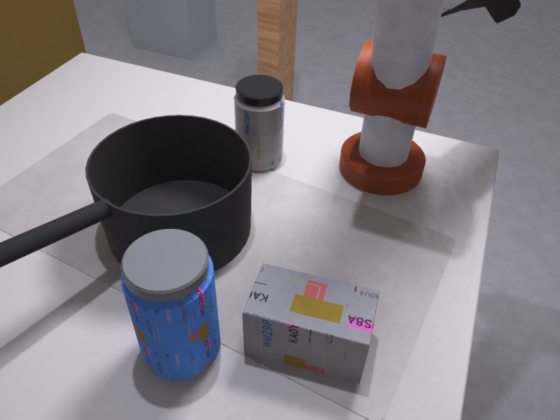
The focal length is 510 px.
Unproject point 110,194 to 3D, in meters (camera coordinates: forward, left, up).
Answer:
(0.692, 0.229, 0.020)

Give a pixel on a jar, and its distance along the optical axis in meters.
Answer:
[261, 119], 0.726 meters

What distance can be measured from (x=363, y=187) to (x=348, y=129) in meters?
0.17

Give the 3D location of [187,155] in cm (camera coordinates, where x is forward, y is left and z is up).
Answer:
(74.0, 13.4, 8.0)

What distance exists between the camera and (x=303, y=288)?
53.8 centimetres

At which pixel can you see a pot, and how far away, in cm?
(160, 184), 76.2 cm

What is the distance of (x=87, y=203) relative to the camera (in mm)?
734

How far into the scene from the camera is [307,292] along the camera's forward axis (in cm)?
53.3

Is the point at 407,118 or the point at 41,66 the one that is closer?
the point at 407,118

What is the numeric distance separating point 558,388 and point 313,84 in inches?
75.93

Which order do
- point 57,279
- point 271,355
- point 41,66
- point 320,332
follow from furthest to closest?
point 41,66
point 57,279
point 271,355
point 320,332

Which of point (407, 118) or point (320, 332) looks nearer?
point (320, 332)

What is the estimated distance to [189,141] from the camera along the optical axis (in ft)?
2.38

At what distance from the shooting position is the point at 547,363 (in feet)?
5.33

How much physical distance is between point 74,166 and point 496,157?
67.7 cm

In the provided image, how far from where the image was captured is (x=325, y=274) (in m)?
0.65

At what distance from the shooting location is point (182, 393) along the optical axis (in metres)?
0.53

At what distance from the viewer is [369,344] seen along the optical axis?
490mm

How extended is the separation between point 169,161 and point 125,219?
0.19m

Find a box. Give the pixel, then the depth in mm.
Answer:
[310,322], 507 mm
